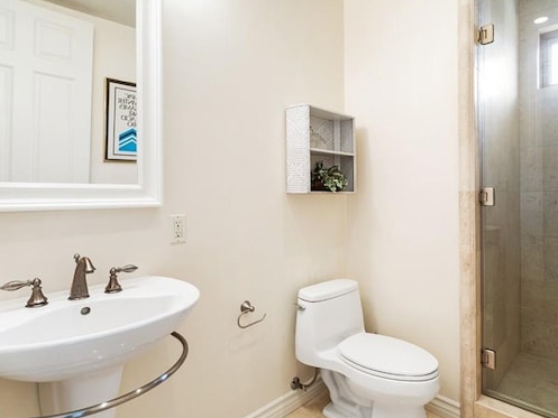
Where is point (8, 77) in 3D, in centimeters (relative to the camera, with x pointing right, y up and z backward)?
(-80, 39, -104)

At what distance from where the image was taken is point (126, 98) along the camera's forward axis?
125 centimetres

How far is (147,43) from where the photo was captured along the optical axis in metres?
1.26

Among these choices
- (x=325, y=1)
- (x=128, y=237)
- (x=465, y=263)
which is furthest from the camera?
(x=325, y=1)

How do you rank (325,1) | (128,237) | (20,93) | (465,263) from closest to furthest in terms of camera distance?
(20,93), (128,237), (465,263), (325,1)

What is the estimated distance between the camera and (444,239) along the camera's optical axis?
1735 millimetres

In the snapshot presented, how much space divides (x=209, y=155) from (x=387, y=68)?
1201 mm

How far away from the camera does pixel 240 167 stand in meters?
1.59

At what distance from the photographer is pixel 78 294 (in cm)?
105

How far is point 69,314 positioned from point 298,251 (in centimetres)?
112

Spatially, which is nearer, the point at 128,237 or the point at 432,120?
the point at 128,237

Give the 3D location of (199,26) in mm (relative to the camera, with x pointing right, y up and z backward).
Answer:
(-335, 776, -1427)

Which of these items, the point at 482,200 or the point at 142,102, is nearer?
the point at 142,102

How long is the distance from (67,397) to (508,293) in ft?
6.78

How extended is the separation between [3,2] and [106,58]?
0.95ft

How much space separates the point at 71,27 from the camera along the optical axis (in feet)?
3.78

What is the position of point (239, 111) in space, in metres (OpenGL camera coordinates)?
(-0.18, 0.46, -1.58)

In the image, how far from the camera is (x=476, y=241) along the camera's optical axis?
165 cm

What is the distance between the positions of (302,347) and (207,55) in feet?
4.80

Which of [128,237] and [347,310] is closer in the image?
[128,237]

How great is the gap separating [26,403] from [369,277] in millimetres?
1653

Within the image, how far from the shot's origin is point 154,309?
110cm

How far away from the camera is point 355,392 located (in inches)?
63.6
